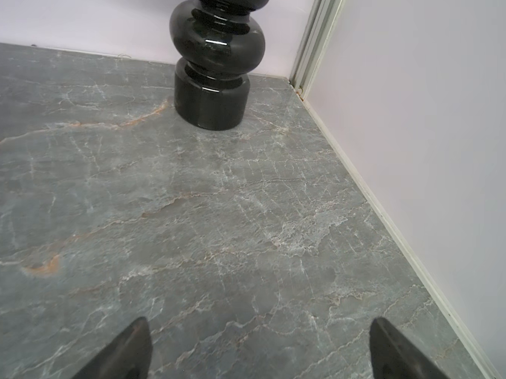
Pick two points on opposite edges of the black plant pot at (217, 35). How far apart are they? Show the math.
Actual span ≈ 9.3 cm
Edges: (173, 40), (263, 53)
Span in the image = √((263 − 173)² + (53 − 40)²) = 91 px
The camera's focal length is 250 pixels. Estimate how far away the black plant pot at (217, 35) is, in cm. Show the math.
Depth = focal length × actual span / span in the image = 250 × 9.3 / 91 = 25.5 cm
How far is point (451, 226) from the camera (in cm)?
27.6
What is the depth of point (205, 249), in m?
0.211
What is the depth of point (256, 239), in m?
0.231
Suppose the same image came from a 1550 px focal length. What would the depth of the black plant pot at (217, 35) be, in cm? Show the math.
Depth = focal length × actual span / span in the image = 1550 × 9.3 / 91 = 158.4 cm
